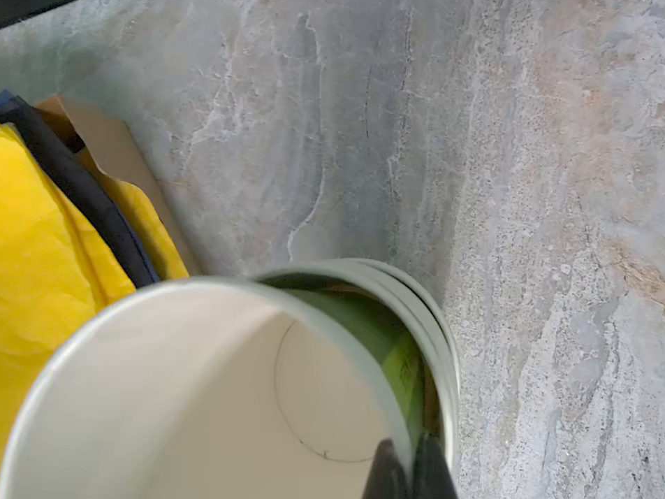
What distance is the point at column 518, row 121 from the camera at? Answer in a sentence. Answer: The point at column 518, row 121 sits 28.7 centimeters from the camera.
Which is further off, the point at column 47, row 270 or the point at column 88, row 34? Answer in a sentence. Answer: Between the point at column 88, row 34 and the point at column 47, row 270, the one that lies farther from the camera is the point at column 88, row 34.
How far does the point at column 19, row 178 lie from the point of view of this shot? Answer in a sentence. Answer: The depth of the point at column 19, row 178 is 30.0 centimeters.
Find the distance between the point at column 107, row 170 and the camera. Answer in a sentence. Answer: From the look of it, the point at column 107, row 170 is 31.4 centimeters from the camera.
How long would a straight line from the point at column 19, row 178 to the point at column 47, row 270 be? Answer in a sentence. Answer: The 3D distance between the point at column 19, row 178 and the point at column 47, row 270 comes to 5.2 centimeters.
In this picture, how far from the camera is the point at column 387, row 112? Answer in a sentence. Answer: Measured from the camera, the point at column 387, row 112 is 31.1 centimeters away.
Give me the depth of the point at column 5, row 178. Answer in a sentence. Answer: The point at column 5, row 178 lies at roughly 29.9 centimeters from the camera.
